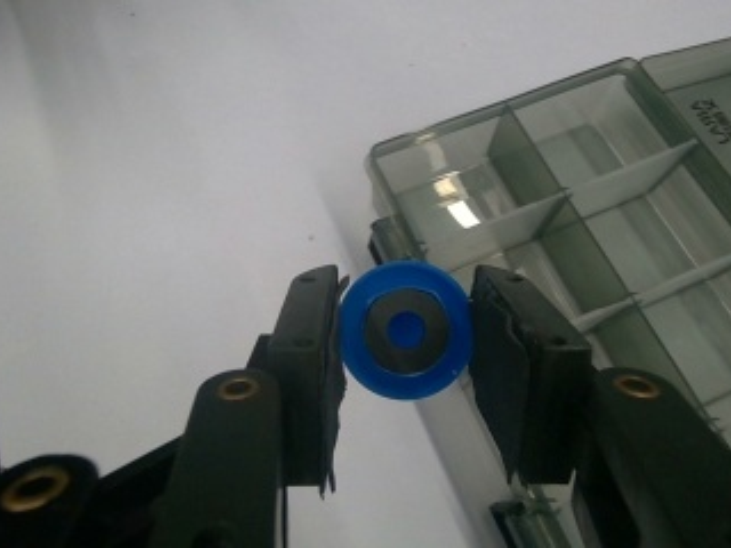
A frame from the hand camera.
Q1. How far does the camera sit from the surface at (533, 416)?
A1. 2.8 inches

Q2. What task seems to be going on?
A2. The gripper seems to be moving a round blue object near a compartment box, perhaps to put it in or take it out.

Q3. Next, the distance between the round blue disc near (405, 332) and the surface at (389, 208).
A3. 4.5 inches

Q4. depth of the surface at (282, 81)
A4. 10.6 inches

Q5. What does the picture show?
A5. A black gripper holds a round blue object beside a transparent divided box on a white surface.

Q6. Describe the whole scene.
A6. A black two-fingered gripper holds a round blue object with a dark ring and a blue center. Behind it, a clear, greyish plastic box divided into compartments sits on a plain white surface. The visible compartments look empty.

Q7. Compared with the round blue disc near (405, 332), is the surface at (389, 208) farther from the camera? Yes or no?
A7. Yes

